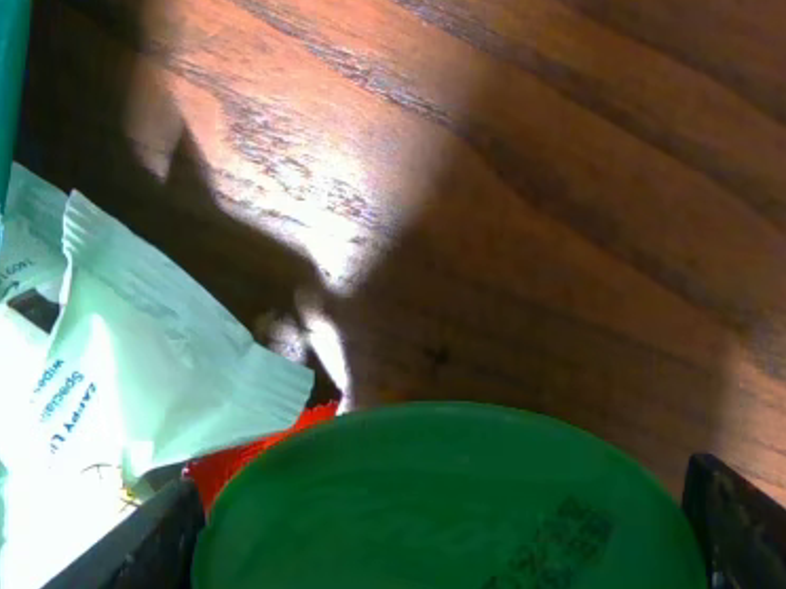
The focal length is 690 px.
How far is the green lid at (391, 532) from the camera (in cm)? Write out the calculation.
Actual span ≈ 6.1 cm
Opposite edges: (206, 532), (689, 532)
Apparent span = 689 - 206 = 483 px
Depth = focal length * actual span / apparent span = 690 * 6.1 / 483 = 8.7 cm
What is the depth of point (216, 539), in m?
0.082
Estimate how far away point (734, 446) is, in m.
0.118
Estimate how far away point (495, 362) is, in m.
0.120
